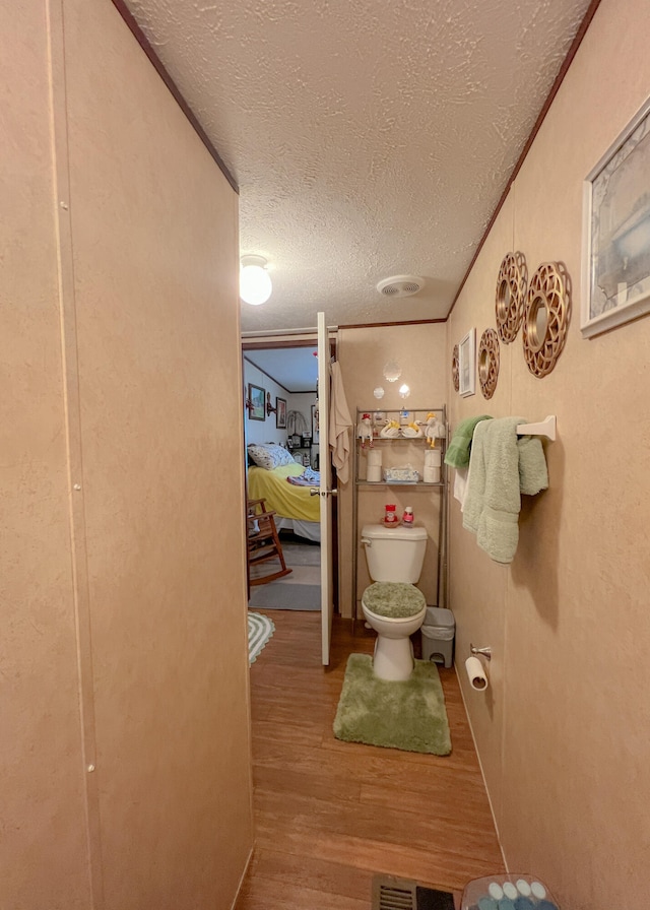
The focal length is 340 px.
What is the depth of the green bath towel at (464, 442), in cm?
122.9
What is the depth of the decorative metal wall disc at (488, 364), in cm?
138.5
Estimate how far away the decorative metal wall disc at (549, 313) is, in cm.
86.2
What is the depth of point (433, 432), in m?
2.326
